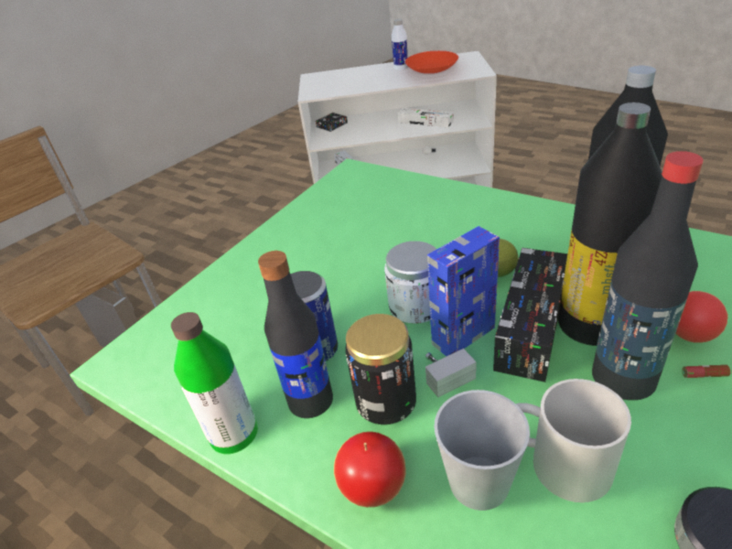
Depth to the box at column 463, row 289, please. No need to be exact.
about 68 centimeters
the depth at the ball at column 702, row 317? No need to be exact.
about 67 centimeters
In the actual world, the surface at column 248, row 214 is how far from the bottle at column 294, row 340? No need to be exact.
about 240 centimeters
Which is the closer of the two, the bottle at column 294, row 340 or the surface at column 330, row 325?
the bottle at column 294, row 340
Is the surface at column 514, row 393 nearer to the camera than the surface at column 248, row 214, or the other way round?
the surface at column 514, row 393
